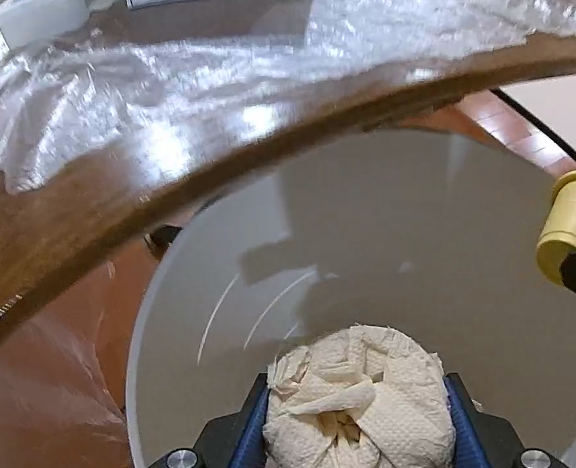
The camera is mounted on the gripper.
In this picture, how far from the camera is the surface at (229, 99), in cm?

12.1

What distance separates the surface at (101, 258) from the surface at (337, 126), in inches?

3.0

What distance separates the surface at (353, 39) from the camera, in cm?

13.8

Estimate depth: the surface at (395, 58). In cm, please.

13.1

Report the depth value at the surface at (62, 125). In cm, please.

12.1

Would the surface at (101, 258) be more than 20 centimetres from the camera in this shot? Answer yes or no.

No.

